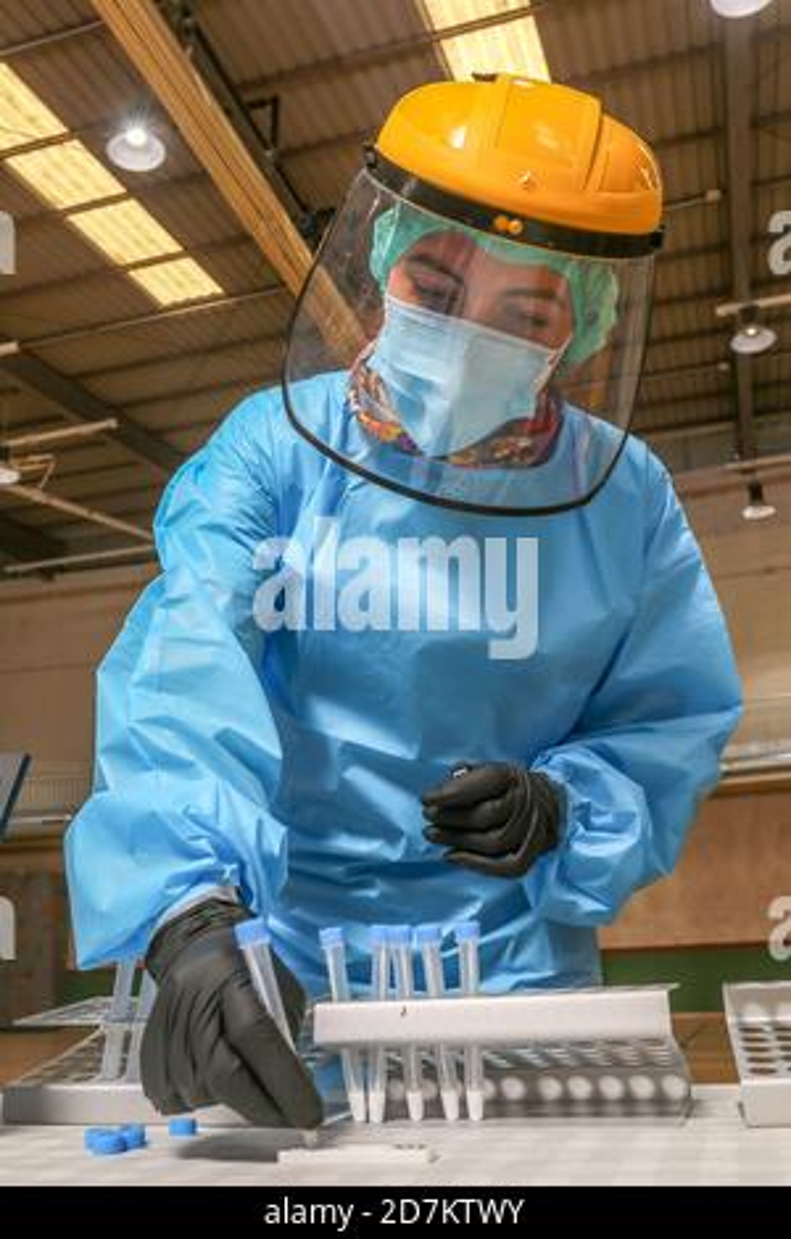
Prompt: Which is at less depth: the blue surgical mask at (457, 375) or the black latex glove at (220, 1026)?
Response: the black latex glove

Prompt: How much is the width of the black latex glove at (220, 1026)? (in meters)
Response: 0.109 meters

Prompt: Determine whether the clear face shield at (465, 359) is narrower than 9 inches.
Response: no

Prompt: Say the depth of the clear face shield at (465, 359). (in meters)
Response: 1.452 meters

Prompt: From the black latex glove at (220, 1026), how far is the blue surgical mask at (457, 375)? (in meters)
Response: 0.575 meters

